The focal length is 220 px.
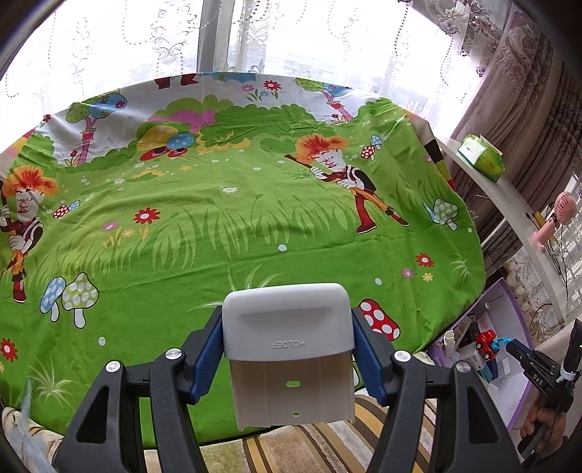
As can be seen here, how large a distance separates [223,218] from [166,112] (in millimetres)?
323

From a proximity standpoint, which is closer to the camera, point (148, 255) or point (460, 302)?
point (148, 255)

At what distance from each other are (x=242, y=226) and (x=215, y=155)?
194mm

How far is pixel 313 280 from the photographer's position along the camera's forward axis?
24.4 cm

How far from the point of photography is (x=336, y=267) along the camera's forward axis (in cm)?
26.0

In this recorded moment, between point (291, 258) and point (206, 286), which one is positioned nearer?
point (206, 286)

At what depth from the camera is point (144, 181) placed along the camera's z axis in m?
0.30

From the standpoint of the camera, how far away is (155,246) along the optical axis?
23.2 centimetres

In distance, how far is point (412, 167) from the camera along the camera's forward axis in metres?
0.37

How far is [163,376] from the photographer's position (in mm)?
61

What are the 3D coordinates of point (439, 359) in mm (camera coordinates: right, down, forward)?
(178, 126, 196)

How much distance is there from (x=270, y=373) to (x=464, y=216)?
0.44 meters

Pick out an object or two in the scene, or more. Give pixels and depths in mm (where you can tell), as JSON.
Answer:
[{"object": "pale grey plastic holder", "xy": [287, 327], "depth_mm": 96}, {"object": "striped cushion", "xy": [327, 447]}, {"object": "bright green cartoon cloth", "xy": [218, 218], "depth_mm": 273}]

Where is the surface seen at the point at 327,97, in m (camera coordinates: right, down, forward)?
(0.107, -0.406, 0.484)

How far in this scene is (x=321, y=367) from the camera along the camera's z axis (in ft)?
0.31

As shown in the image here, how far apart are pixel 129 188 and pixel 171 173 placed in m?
0.08

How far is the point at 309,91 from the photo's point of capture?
0.47 m

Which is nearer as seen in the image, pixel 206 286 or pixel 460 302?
pixel 206 286
